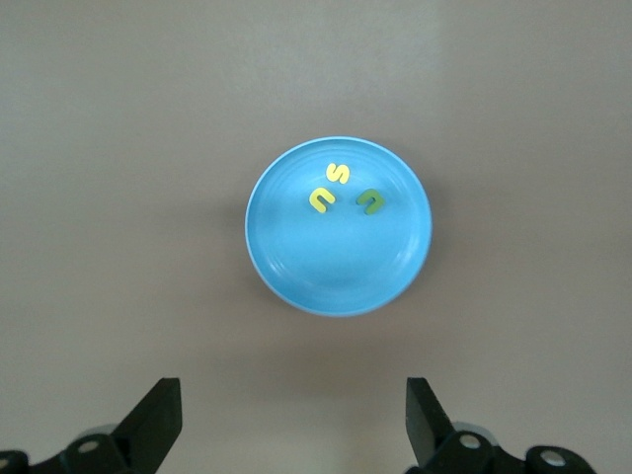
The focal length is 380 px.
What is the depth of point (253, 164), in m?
0.410
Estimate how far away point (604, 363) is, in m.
0.472
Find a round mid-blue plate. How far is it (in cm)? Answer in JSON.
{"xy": [339, 219], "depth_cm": 41.8}
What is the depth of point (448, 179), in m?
0.411
